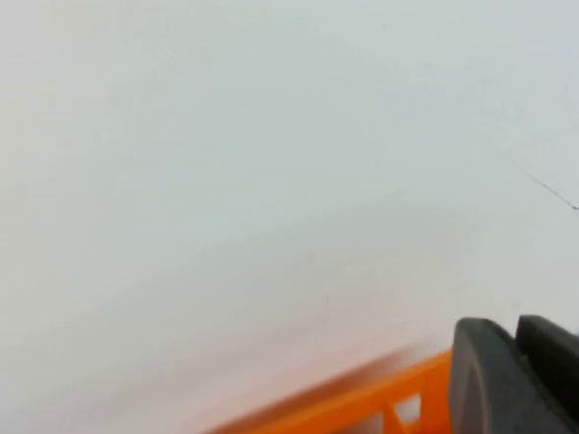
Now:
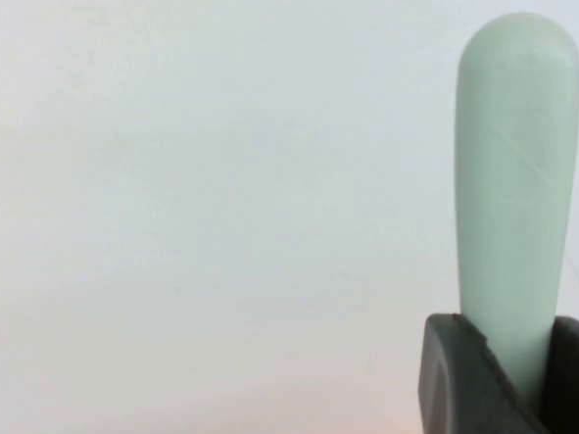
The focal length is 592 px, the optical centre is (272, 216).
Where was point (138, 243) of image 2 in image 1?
[88, 256]
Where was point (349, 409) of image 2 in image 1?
[316, 330]
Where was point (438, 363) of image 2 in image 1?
on the gripper
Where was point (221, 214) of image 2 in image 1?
[157, 213]
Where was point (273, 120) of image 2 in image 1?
[184, 118]
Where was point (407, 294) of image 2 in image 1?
[350, 230]
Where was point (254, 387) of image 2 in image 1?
[227, 337]
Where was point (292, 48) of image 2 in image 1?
[184, 45]
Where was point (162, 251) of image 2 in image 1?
[111, 257]
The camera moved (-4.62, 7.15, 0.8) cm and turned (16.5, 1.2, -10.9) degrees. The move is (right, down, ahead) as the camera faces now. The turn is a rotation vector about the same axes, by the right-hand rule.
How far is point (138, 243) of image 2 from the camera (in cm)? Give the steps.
Same point in image 1: (88, 256)
Lens distortion: small
Without the rotation = (88, 256) rotated by (-16.5, -1.2, 10.9) degrees = (42, 395)
Parallax in y = 395 - 243 = 152 px
Pixels from centre = 395 - 216 = 179 px
Depth = (focal length * move down - pixels from centre * move ahead) / parallax = (592 * 7.15 - 179 * 0.8) / 152 = (4232.8 - 143.2) / 152 = 4089.6 / 152 = 26.9 cm
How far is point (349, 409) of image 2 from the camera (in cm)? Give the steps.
Same point in image 1: (316, 330)
Lens distortion: small
Without the rotation = (316, 330) rotated by (-16.5, -1.2, 10.9) degrees = (265, 528)
Parallax in y = 528 - 409 = 119 px
Pixels from centre = 528 - 216 = 312 px
Depth = (focal length * move down - pixels from centre * move ahead) / parallax = (592 * 7.15 - 312 * 0.8) / 119 = (4232.8 - 249.6) / 119 = 3983.2 / 119 = 33.5 cm
